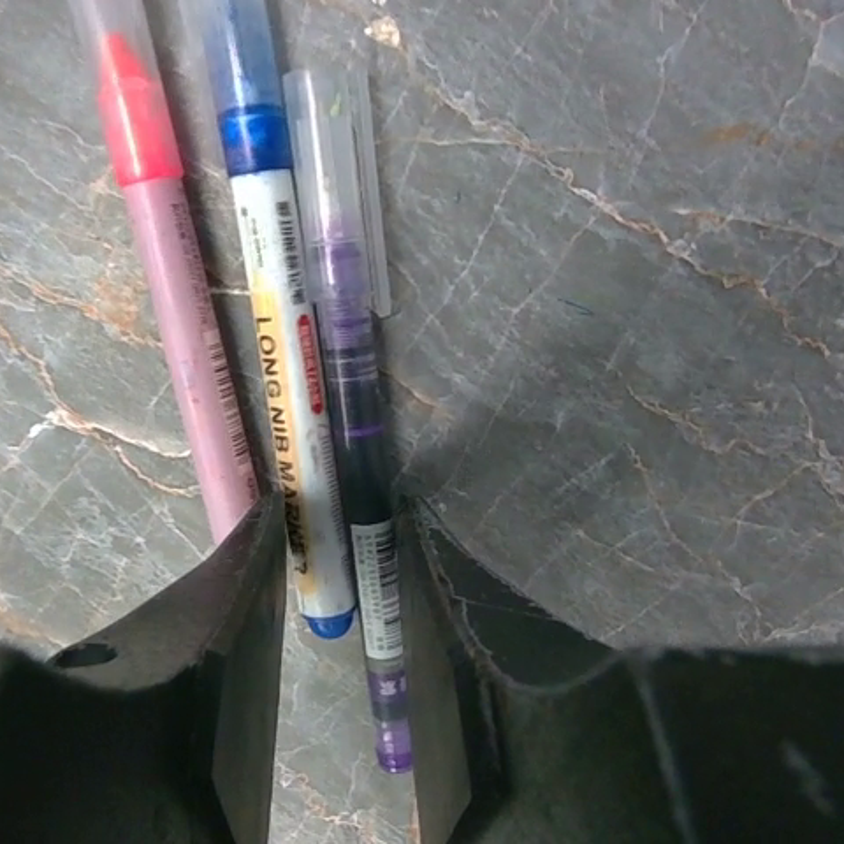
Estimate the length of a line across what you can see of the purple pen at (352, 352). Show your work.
Physical size ≈ 14.2 cm
Endpoints: (324, 73), (395, 771)
Size in the image = √((395 - 324)² + (771 - 73)²) = 702 px
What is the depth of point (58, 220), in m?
0.151
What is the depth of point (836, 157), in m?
0.128
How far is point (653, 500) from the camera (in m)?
0.148
